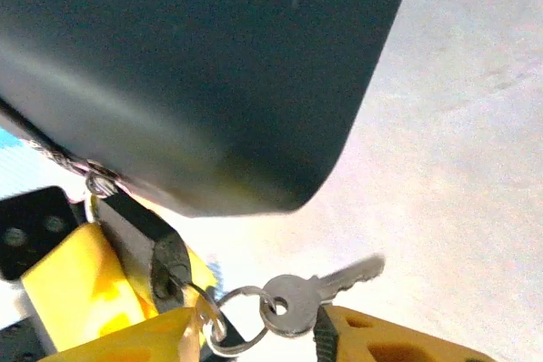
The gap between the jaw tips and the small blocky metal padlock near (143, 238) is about thirty-nine millimetres.
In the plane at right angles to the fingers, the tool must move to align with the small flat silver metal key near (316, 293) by sixteen millimetres to the right and four millimetres up.
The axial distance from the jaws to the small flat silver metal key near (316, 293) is eight millimetres.
